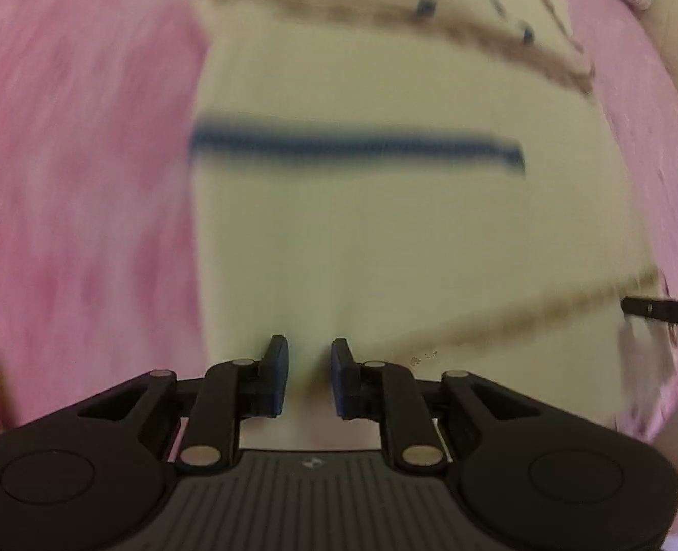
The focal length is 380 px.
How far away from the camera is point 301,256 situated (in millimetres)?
170

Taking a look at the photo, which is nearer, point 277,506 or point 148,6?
point 277,506

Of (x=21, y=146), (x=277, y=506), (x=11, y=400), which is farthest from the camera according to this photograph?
(x=21, y=146)

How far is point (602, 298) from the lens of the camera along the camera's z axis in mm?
256

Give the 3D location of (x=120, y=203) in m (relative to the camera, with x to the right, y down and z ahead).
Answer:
(-0.101, -0.032, 0.152)

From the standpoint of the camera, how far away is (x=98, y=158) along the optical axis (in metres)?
0.15

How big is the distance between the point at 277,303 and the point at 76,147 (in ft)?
0.42

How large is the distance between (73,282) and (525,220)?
0.866ft

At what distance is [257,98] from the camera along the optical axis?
0.579ft

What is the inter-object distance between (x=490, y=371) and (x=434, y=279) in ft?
0.21

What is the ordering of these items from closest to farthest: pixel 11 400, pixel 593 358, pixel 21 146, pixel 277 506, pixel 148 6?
pixel 277 506 → pixel 11 400 → pixel 21 146 → pixel 148 6 → pixel 593 358

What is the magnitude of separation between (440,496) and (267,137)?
167mm

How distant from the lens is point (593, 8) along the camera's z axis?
1.625 ft

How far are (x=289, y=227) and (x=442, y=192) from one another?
0.09m

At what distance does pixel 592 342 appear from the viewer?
0.24 metres

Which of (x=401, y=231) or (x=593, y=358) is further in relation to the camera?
(x=593, y=358)

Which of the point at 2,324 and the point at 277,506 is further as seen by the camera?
the point at 2,324

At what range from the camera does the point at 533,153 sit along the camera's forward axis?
25.5cm

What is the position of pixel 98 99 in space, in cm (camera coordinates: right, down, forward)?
(-12.7, -9.2, 15.6)

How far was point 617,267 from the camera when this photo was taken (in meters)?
0.28

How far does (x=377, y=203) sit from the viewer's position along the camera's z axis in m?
0.19

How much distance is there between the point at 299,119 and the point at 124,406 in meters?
0.16

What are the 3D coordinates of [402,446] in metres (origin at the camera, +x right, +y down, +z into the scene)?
(0.013, 0.033, 0.067)
